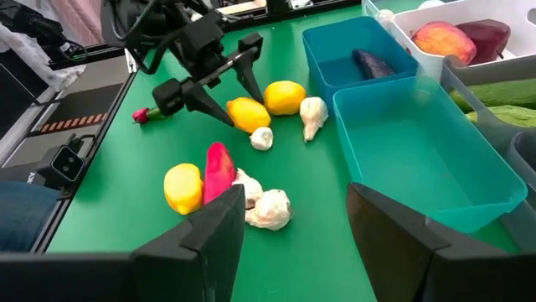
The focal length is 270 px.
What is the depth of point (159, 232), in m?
0.334
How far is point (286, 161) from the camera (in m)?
0.373
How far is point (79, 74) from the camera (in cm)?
288.8
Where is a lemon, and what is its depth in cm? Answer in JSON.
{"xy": [286, 95], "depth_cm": 40.6}
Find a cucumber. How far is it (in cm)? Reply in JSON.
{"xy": [512, 92], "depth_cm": 32.9}
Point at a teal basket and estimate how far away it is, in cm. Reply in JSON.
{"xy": [421, 156], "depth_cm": 33.4}
